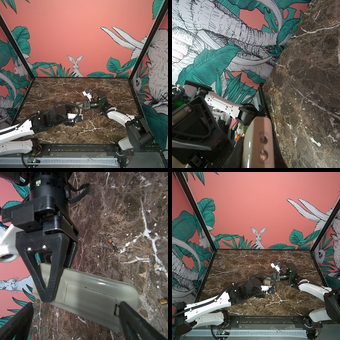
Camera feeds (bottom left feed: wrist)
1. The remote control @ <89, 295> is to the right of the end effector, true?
yep
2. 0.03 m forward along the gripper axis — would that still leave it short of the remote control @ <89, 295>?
nope
